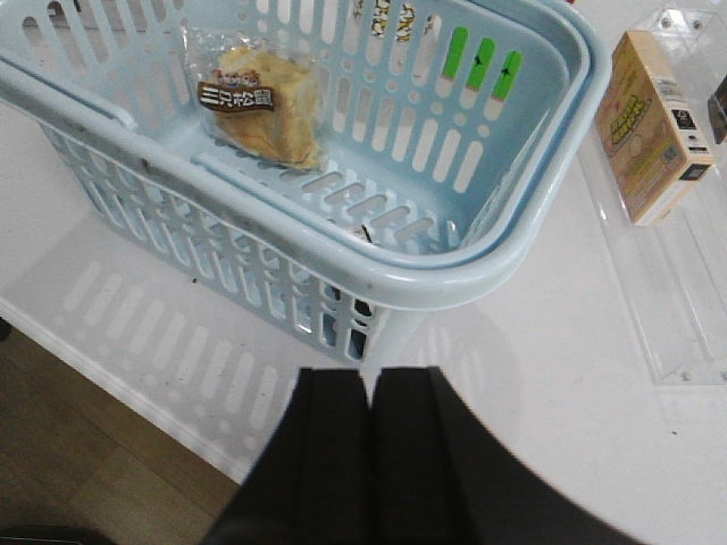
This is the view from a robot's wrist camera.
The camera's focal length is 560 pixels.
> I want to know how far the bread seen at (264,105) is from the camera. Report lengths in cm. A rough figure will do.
~42 cm
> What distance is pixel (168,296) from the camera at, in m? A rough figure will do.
~0.40 m
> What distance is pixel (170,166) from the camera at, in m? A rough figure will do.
~0.23 m
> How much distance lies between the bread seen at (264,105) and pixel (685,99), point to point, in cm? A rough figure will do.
~34 cm
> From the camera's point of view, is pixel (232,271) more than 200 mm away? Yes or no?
yes
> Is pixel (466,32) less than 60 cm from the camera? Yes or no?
yes
